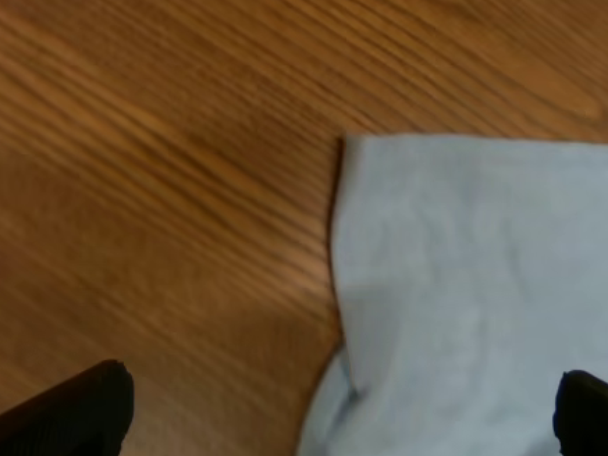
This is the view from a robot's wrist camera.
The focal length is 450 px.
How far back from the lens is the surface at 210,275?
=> The camera is 19.3 centimeters from the surface at 210,275.
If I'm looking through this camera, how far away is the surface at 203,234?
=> 19.4 centimeters.
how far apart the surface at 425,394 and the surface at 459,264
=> That's roughly 5.8 centimeters.
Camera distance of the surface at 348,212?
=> It's 19.6 centimeters away.
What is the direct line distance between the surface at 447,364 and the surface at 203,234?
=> About 11.9 centimeters.
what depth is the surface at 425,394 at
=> The camera is 19.2 centimeters from the surface at 425,394.
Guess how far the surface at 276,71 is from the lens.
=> Roughly 19.8 centimeters.
